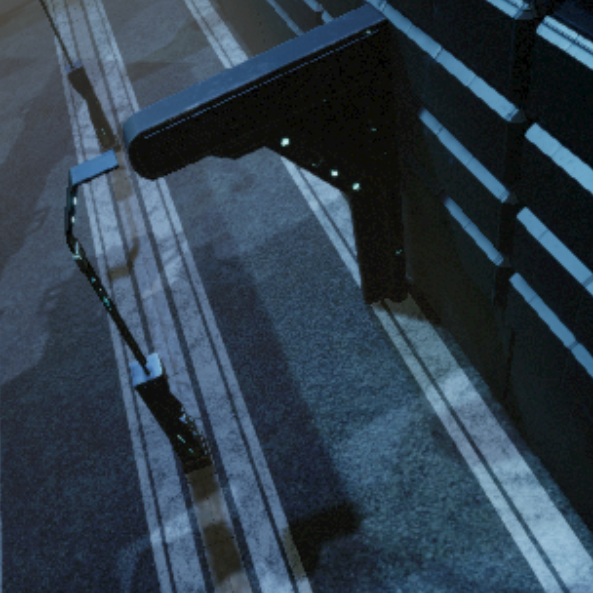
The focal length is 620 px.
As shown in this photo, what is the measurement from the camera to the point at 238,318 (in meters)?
12.8

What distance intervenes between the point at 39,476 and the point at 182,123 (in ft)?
22.5

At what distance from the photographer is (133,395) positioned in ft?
39.0

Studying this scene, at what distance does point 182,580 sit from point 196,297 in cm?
628

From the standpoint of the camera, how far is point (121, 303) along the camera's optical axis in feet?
45.5

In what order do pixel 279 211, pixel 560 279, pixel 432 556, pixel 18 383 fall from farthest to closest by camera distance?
1. pixel 279 211
2. pixel 18 383
3. pixel 432 556
4. pixel 560 279

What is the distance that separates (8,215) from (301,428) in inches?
466

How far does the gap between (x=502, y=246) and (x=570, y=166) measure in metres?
1.84

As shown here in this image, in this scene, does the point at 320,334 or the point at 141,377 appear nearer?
the point at 141,377

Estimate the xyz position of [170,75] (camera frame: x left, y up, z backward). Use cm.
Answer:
(415, 679, -2089)

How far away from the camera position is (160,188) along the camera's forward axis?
1667 cm

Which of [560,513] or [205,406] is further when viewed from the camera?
[205,406]

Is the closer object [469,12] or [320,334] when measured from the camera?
[469,12]

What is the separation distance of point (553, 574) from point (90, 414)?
8.19m

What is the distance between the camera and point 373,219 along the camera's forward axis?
11075mm

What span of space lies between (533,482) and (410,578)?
2234 millimetres

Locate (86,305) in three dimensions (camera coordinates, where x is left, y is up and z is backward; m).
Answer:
(4.89, -0.20, -14.08)

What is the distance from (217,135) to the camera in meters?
8.94

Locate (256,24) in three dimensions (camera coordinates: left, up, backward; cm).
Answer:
(128, 695, -1818)

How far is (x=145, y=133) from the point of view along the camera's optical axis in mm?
8512

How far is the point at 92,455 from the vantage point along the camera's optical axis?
11003 mm

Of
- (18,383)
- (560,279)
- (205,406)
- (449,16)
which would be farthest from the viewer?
(18,383)

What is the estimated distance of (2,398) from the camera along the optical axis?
12499 mm
